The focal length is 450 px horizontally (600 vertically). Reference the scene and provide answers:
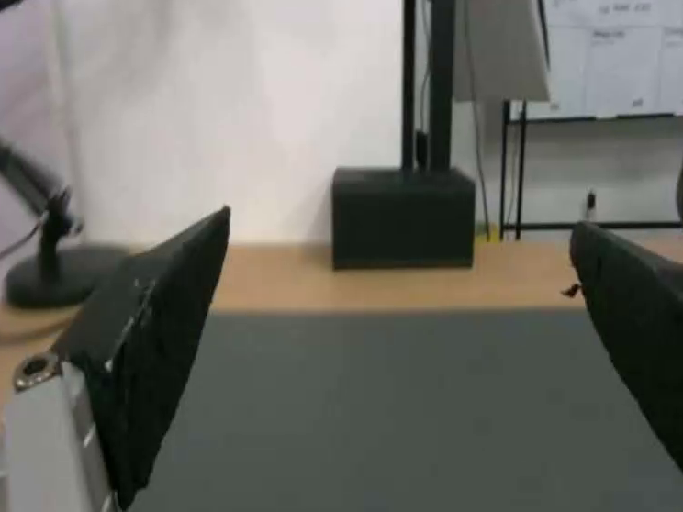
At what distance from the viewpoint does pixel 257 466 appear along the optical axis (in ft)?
1.01

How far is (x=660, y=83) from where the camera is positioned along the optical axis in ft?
8.43

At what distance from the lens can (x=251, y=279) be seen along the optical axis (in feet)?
2.03

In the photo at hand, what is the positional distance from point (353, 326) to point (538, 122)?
2550 millimetres

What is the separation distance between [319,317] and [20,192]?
39.2cm

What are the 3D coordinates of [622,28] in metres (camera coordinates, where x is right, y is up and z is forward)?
(1.669, 1.011, 2.506)

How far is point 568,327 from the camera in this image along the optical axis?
46.3 centimetres

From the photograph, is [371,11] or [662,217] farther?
[662,217]

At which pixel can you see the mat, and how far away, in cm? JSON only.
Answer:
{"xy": [401, 400], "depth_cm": 36.8}

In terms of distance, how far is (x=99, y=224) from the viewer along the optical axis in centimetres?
77.1

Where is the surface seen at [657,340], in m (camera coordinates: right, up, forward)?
(0.067, -0.014, 0.091)

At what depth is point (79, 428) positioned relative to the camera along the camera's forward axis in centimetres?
7.2

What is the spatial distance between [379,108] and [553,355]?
0.40 meters

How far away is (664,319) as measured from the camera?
0.291ft

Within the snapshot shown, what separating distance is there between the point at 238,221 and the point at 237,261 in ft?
0.29

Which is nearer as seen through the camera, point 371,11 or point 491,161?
point 371,11

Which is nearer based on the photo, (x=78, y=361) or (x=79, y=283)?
(x=78, y=361)

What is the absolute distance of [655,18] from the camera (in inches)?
97.72
